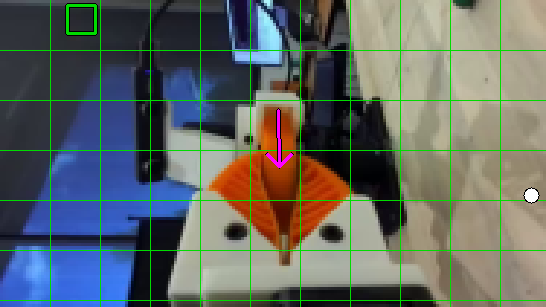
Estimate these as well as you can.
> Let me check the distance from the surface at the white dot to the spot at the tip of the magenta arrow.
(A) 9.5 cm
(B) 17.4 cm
(B) 17.4 cm
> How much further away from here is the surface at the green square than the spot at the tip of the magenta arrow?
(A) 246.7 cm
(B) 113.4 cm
(A) 246.7 cm
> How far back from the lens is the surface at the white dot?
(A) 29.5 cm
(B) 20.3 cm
(B) 20.3 cm
